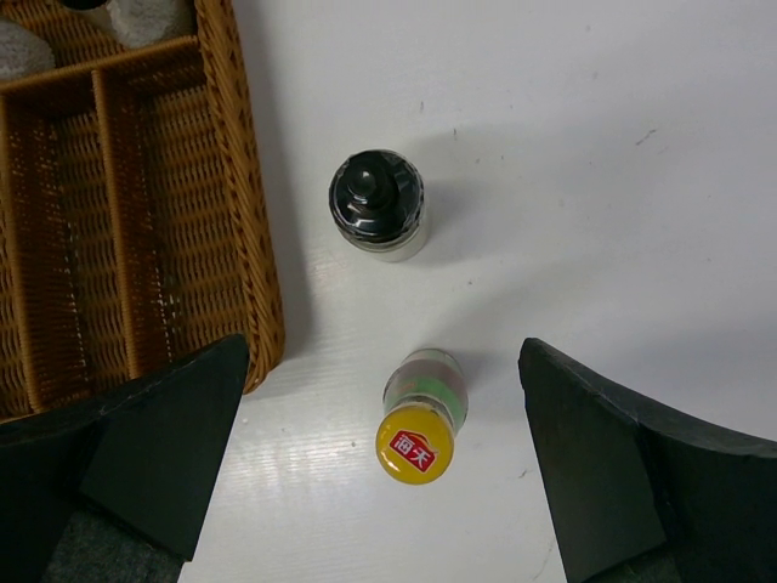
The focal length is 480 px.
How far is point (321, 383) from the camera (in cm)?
39.3
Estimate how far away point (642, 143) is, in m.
0.373
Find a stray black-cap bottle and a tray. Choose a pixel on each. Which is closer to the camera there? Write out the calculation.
Stray black-cap bottle: at (376, 191), depth ≈ 26.8 cm
Tray: at (136, 248), depth ≈ 37.2 cm
Compare the depths: 26.8 < 37.2
Closer: stray black-cap bottle
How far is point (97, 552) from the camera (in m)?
0.079
